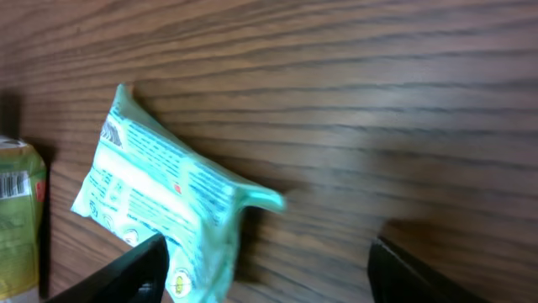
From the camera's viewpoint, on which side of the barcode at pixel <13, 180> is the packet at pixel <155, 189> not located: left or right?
left

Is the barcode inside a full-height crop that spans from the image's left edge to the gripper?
yes

